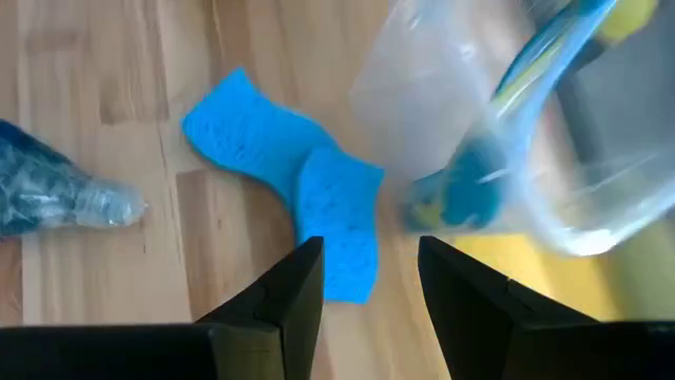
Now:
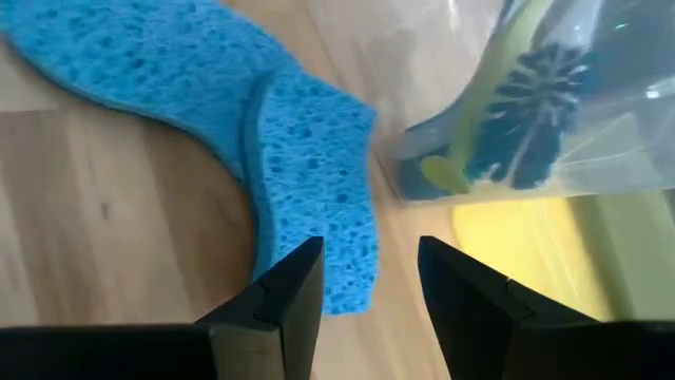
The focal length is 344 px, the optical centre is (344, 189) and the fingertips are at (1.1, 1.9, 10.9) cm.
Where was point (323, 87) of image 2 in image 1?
[344, 160]
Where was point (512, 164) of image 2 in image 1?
[472, 211]
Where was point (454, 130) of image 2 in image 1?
[437, 186]
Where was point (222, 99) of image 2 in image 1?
[285, 165]
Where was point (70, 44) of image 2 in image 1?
[211, 138]
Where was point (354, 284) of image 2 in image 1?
[359, 283]
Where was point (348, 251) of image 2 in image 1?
[355, 261]
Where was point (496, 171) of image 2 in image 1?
[461, 215]
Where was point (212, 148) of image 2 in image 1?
[277, 193]
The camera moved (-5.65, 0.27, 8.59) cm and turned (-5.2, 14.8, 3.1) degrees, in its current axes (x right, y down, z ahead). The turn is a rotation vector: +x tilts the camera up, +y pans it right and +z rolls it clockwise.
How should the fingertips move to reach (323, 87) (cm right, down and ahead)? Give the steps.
Match in image 1: (344, 160)
Lens distortion: small
Corrected for the turn = (344, 160) rotated by (5.2, -14.8, -3.1) degrees = (250, 129)
Parallax in x = 250 - 323 = -73 px
Pixels from centre = 250 - 344 = -94 px
Depth = (focal length · move right - pixels from centre · move ahead) / parallax = (344 · (-5.65) - (-94) · 8.59) / (-73) = (-1943.6 - (-807.46)) / (-73) = -1136.14 / (-73) = 15.6 cm
Right of the camera = (x - centre x) · depth / focal length = (323 - 344) · 15.6 / 344 = -1.0 cm
Down from the camera = (y - centre y) · depth / focal length = (87 - 189) · 15.6 / 344 = -4.6 cm
Offset = (right, down, depth) - fingertips = (-1.0, -4.6, 15.6) - (1.1, 1.9, 10.9) = (-2.1, -6.5, 4.7) cm
Would closing now pinch that exact spot? no
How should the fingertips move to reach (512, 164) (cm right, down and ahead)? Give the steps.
Match in image 1: (472, 211)
Lens distortion: small
Corrected for the turn = (472, 211) rotated by (5.2, -14.8, -3.1) degrees = (378, 175)
Parallax in x = 378 - 512 = -134 px
Pixels from centre = 378 - 344 = 34 px
Depth = (focal length · move right - pixels from centre · move ahead) / parallax = (344 · (-5.65) - 34 · 8.59) / (-134) = (-1943.6 - 292.06) / (-134) = -2235.66 / (-134) = 16.7 cm
Right of the camera = (x - centre x) · depth / focal length = (512 - 344) · 16.7 / 344 = 8.2 cm
Down from the camera = (y - centre y) · depth / focal length = (164 - 189) · 16.7 / 344 = -1.2 cm
Offset = (right, down, depth) - fingertips = (8.2, -1.2, 16.7) - (1.1, 1.9, 10.9) = (7.1, -3.1, 5.8) cm
Would closing now pinch that exact spot? no
